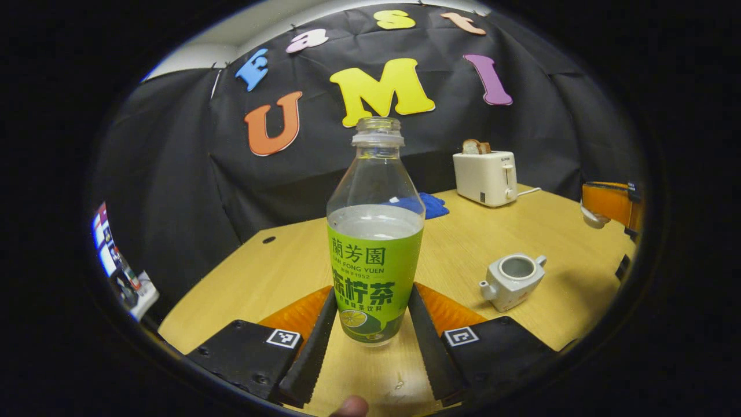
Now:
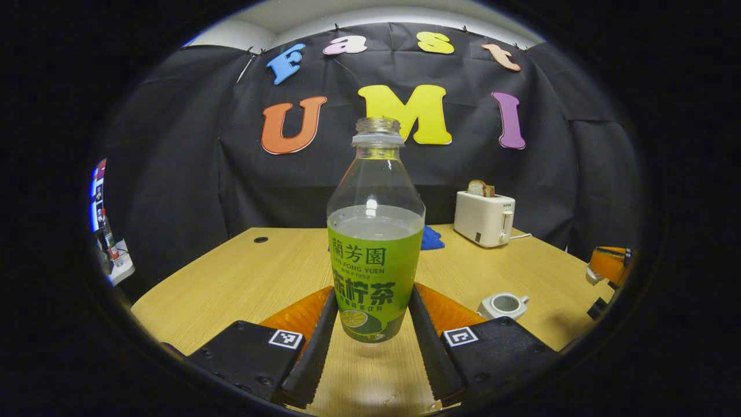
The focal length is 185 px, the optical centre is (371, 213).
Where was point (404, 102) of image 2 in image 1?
[377, 79]
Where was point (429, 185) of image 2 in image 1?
[420, 153]
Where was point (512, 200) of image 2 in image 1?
[509, 154]
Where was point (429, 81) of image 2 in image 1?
[398, 55]
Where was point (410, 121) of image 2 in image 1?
[388, 95]
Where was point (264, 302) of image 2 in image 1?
[275, 294]
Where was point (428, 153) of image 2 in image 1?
[414, 122]
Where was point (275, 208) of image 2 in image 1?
[278, 206]
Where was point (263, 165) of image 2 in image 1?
[256, 169]
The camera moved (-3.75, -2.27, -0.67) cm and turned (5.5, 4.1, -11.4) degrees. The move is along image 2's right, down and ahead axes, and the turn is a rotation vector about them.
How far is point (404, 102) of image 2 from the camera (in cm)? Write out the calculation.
Same point in image 1: (377, 79)
Lens distortion: too large to triangulate
Depth ≈ 57.6 cm
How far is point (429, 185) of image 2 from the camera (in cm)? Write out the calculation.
Same point in image 1: (420, 153)
Lens distortion: too large to triangulate
Depth ≈ 63.3 cm
